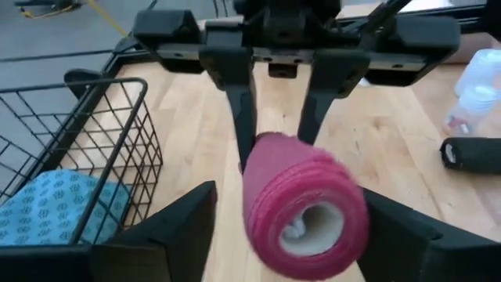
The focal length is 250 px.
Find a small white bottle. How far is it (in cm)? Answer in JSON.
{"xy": [477, 101], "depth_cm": 28.7}
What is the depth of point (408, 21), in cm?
13.1
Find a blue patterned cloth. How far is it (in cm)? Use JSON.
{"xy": [41, 214], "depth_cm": 24.7}
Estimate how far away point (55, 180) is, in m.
0.274
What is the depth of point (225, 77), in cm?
14.8
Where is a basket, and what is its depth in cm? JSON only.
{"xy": [92, 140], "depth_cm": 39.0}
